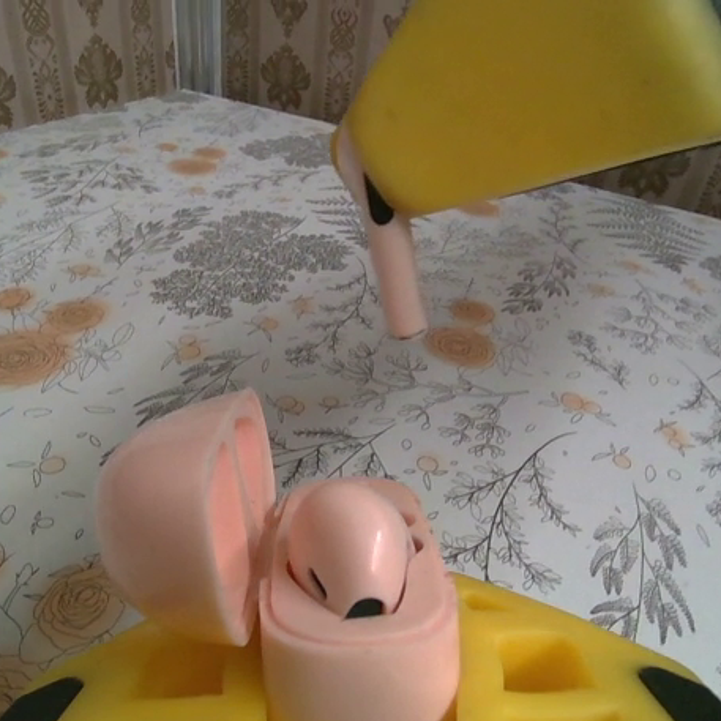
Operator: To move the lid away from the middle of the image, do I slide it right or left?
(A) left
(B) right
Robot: (A)
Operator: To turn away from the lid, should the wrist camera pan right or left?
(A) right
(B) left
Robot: (A)
